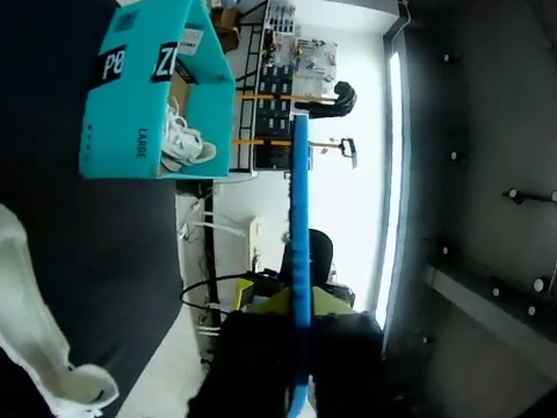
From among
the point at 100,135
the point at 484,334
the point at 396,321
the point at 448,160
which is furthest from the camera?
the point at 396,321

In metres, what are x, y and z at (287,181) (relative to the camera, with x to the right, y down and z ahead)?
(0.112, -0.355, 3.166)

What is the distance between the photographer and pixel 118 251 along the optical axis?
38.6 centimetres

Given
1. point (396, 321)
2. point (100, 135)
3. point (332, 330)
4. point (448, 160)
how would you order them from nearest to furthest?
point (332, 330) < point (100, 135) < point (448, 160) < point (396, 321)

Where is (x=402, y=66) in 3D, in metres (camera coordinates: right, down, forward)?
(1.656, -1.960, 2.623)

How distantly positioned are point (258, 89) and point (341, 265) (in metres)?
2.547

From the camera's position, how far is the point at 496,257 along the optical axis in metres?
1.904

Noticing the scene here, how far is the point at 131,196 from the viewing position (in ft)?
1.421

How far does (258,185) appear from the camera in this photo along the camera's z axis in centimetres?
316.4

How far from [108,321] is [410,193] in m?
3.376

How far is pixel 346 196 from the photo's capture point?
321.2 centimetres

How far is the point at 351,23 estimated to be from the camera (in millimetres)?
2739

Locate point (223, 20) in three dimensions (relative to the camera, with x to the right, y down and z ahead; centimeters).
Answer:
(-73.0, -224.9, 224.6)

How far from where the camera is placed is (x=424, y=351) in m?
3.016

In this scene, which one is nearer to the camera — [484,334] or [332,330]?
[332,330]

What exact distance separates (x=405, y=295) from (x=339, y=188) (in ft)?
6.291

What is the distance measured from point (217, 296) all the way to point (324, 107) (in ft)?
9.613

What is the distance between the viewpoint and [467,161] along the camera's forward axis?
8.021 feet

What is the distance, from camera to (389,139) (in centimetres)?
313.9

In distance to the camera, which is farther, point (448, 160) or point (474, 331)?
point (448, 160)

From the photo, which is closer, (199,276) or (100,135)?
(100,135)

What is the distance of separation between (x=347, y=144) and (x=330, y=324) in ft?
8.094

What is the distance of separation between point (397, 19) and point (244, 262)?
417.7cm
